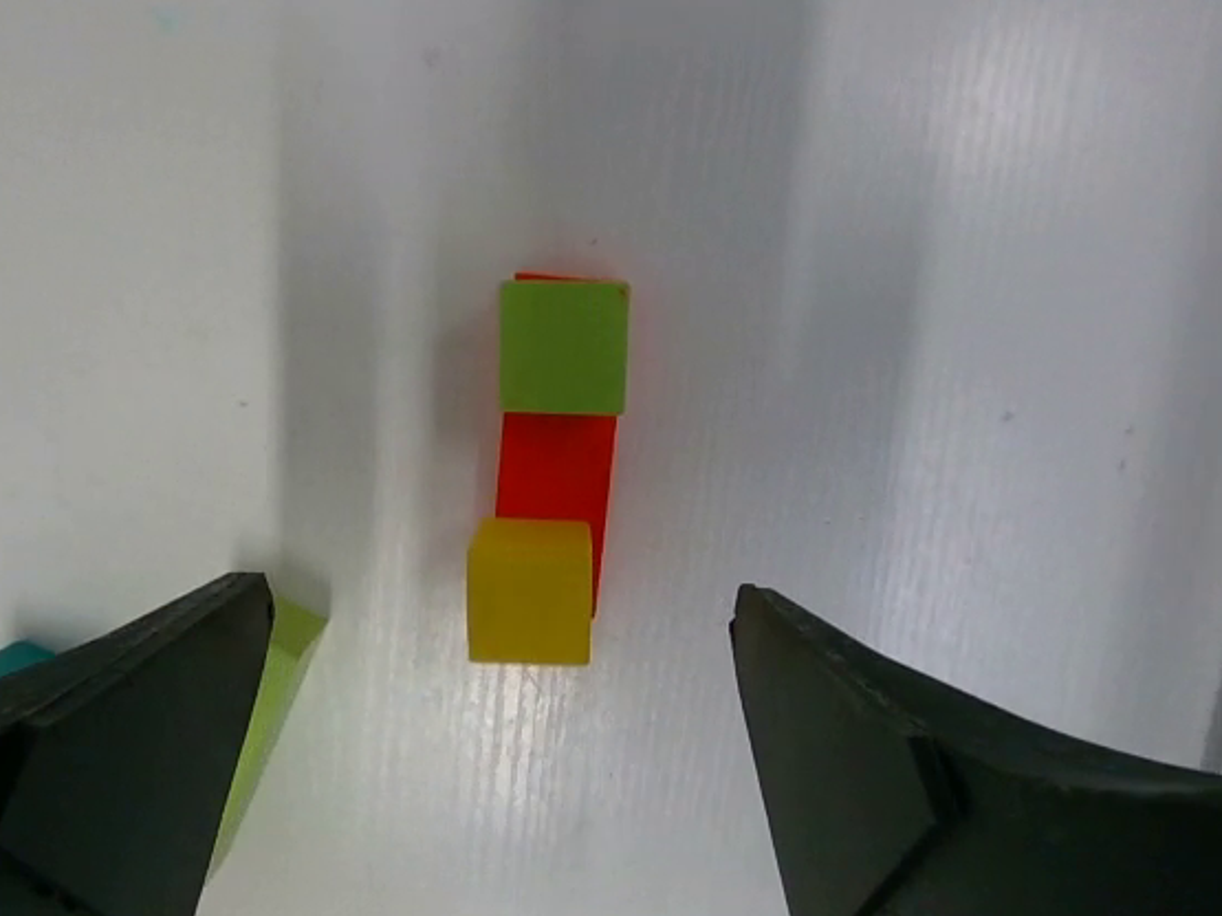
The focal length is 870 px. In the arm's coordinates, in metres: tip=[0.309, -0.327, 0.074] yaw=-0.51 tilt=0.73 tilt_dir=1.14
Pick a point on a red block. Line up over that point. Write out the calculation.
Red block: pixel (558, 456)
Going straight down, the gripper lands at: (508, 576)
Gap right in the picture: about 0.009 m
Gap up in the picture: about 0.021 m
Picture right, in the arm's axes = (cos(yaw), sin(yaw)) = (cos(-0.51), sin(-0.51)) = (0.873, -0.488)
Picture up, in the arm's axes = (-sin(yaw), cos(yaw)) = (0.488, 0.873)
Move = gap right * picture right + gap up * picture up = 0.009 * (0.873, -0.488) + 0.021 * (0.488, 0.873) = (0.018, 0.014) m
Goal = tip + move = (0.309, -0.327) + (0.018, 0.014) = (0.327, -0.313) m
Distance to move = sqrt(0.018^2 + 0.014^2) = 0.023 m
Lined up already (within 0.02 m)? 0.023 >= 0.02, so no
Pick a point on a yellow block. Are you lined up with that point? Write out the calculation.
Yellow block: pixel (527, 566)
Going straight down, the gripper lands at: (508, 576)
Gap right in the picture: about 0.003 m
Gap up in the picture: about 0.002 m
Picture right, in the arm's axes = (cos(yaw), sin(yaw)) = (cos(-0.51), sin(-0.51)) = (0.873, -0.488)
Picture up, in the arm's axes = (-sin(yaw), cos(yaw)) = (0.488, 0.873)
Move = gap right * picture right + gap up * picture up = 0.003 * (0.873, -0.488) + 0.002 * (0.488, 0.873) = (0.004, 0.000) m
Goal = tip + move = (0.309, -0.327) + (0.004, 0.000) = (0.313, -0.327) m
Distance to move = sqrt(0.004^2 + 0.000^2) = 0.004 m
Lined up (within 0.02 m)? 0.004 < 0.02, so yes
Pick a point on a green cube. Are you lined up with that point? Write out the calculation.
Green cube: pixel (562, 329)
Going straight down, the gripper lands at: (508, 576)
Gap right in the picture: about 0.010 m
Gap up in the picture: about 0.047 m
Picture right, in the arm's axes = (cos(yaw), sin(yaw)) = (cos(-0.51), sin(-0.51)) = (0.873, -0.488)
Picture up, in the arm's axes = (-sin(yaw), cos(yaw)) = (0.488, 0.873)
Move = gap right * picture right + gap up * picture up = 0.010 * (0.873, -0.488) + 0.047 * (0.488, 0.873) = (0.032, 0.036) m
Goal = tip + move = (0.309, -0.327) + (0.032, 0.036) = (0.341, -0.291) m
Distance to move = sqrt(0.032^2 + 0.036^2) = 0.048 m
Lined up (within 0.02 m)? 0.048 >= 0.02, so no
